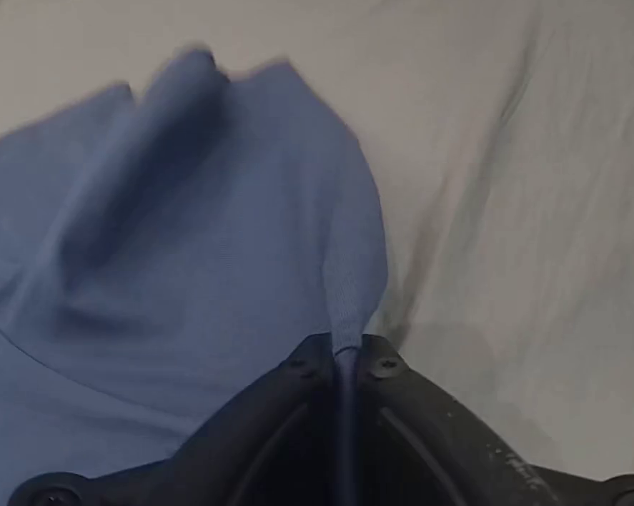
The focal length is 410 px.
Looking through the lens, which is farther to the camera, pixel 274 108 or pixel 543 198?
pixel 274 108

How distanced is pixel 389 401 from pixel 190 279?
0.356 ft

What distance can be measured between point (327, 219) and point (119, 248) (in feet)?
0.312

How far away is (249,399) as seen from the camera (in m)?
0.088

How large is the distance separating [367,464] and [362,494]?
0.010 metres

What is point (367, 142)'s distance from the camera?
21.5 centimetres

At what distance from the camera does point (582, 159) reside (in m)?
0.200

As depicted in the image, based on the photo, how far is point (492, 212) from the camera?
0.613 feet

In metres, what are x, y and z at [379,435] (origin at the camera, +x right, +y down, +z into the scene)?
(0.013, 0.041, 0.085)

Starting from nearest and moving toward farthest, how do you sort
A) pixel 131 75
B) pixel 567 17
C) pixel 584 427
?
pixel 584 427
pixel 131 75
pixel 567 17

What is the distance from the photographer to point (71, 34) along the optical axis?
305mm

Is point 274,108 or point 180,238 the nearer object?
point 180,238

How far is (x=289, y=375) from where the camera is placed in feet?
0.315

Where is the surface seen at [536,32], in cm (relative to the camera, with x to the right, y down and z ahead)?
(18.7, -18.1, 27.3)

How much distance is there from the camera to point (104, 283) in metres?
0.164

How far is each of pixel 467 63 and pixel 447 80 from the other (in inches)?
1.17

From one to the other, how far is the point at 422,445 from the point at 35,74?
1.243 ft

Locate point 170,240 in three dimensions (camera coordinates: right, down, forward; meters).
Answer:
(-0.065, -0.004, 0.176)

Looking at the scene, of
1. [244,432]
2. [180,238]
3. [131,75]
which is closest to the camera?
[244,432]

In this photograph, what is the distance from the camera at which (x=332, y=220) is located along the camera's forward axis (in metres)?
0.171

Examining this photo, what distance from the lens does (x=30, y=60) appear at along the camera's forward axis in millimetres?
289

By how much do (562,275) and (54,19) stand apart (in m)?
0.501
